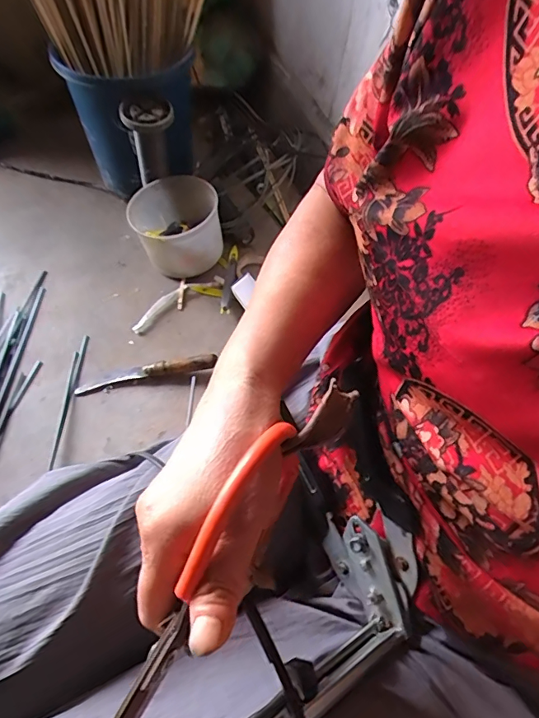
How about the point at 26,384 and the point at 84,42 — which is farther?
the point at 84,42

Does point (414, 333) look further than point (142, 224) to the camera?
No

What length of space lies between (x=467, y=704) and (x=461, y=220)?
10.39 inches

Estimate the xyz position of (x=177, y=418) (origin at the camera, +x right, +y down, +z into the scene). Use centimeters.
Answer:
(-14.4, 9.3, 73.7)

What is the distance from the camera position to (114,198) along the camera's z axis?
991 millimetres

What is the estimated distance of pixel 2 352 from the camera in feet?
2.580

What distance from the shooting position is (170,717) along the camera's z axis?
0.250m

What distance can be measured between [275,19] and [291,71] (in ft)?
0.514

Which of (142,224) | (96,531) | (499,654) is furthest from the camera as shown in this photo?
(142,224)

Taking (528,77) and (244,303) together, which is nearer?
(528,77)

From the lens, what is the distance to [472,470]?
23.2 centimetres

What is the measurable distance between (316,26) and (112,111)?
444 mm

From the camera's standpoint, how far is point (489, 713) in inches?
10.29

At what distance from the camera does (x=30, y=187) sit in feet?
3.332

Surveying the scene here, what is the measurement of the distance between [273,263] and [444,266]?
148 millimetres

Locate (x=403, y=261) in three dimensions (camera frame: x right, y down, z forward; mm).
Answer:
(64, -46, 224)

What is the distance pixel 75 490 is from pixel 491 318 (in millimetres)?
303

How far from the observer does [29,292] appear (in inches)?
33.56

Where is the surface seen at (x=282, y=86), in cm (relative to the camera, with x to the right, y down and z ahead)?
(2.9, -61.9, 107.2)

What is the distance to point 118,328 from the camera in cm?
83.5

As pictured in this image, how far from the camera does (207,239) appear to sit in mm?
838

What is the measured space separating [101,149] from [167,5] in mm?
294

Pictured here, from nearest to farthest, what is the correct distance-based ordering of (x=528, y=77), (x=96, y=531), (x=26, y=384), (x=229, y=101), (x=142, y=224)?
(x=528, y=77) < (x=96, y=531) < (x=26, y=384) < (x=142, y=224) < (x=229, y=101)
